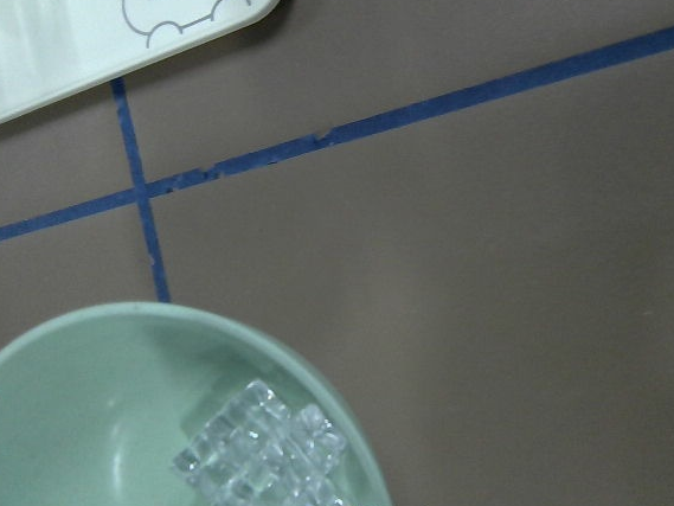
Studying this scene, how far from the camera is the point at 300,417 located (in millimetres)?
193

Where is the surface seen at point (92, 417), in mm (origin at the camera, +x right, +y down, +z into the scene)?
(-86, 58, 195)

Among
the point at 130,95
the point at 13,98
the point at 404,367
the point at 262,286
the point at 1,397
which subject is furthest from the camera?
the point at 13,98

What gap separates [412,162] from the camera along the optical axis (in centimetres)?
29.7

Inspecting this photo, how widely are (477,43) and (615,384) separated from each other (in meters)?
0.18

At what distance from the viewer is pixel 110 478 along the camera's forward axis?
196 mm

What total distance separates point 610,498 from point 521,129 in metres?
0.19

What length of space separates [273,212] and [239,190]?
26mm

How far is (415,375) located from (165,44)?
0.25 metres

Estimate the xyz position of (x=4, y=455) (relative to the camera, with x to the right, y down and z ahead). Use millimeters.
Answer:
(-112, 68, 186)

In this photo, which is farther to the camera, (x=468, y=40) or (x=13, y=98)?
(x=13, y=98)

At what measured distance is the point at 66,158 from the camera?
0.38 metres

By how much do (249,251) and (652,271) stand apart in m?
0.22

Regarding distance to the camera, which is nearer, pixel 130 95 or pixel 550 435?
pixel 550 435

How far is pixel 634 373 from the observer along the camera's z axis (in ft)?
0.87

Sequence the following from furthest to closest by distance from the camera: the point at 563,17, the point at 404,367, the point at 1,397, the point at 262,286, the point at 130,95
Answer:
the point at 130,95, the point at 262,286, the point at 404,367, the point at 563,17, the point at 1,397

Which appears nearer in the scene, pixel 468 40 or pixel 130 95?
pixel 468 40

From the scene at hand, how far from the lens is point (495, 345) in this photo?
0.948 feet

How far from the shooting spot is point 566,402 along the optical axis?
27.8cm

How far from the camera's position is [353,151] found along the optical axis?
308mm

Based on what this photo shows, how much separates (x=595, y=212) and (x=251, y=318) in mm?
203

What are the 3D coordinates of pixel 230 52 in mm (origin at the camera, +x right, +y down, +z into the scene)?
(-65, -121, 331)

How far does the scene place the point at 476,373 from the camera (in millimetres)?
293
